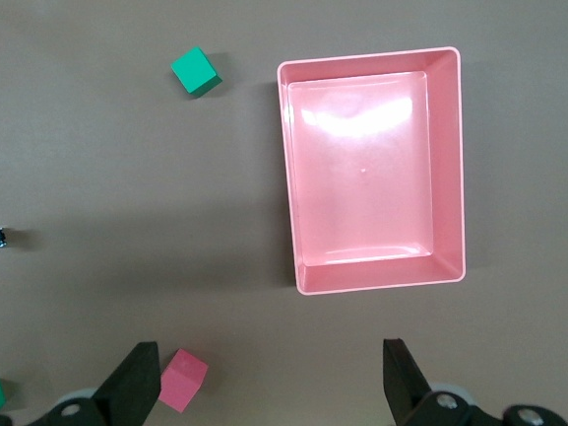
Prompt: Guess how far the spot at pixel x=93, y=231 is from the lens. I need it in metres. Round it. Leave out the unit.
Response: 0.64

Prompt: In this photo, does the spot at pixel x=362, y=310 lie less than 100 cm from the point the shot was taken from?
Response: yes

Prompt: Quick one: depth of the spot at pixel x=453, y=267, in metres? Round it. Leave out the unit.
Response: 0.55

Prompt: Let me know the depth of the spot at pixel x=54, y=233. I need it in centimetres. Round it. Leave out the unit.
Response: 65

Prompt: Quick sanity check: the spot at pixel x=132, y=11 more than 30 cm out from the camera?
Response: yes

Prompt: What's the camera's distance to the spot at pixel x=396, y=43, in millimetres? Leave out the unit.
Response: 572

